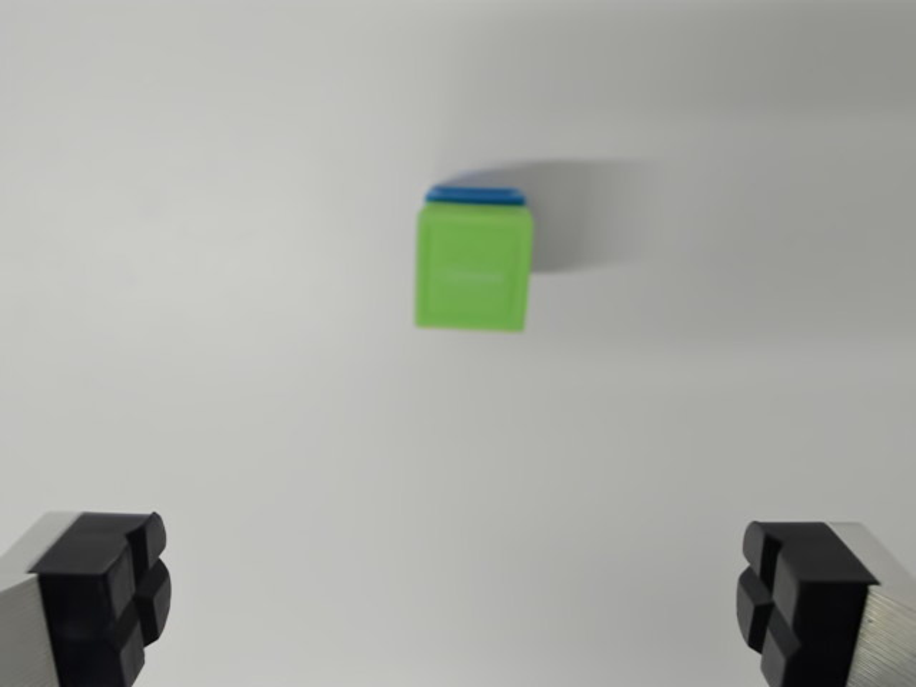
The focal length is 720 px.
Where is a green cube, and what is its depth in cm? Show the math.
Pixel: (473, 246)
Edges: (418, 263), (529, 268)
Size in pixels = sqrt((529 - 418)^2 + (268 - 263)^2) = 111 px
Physical size ≈ 5.2 cm
Distance = focal length * physical size / size in pixels = 720 * 5.2 / 111 = 33.7 cm
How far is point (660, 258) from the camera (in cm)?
44.3
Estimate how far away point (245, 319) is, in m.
0.458
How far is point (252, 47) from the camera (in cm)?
41.2
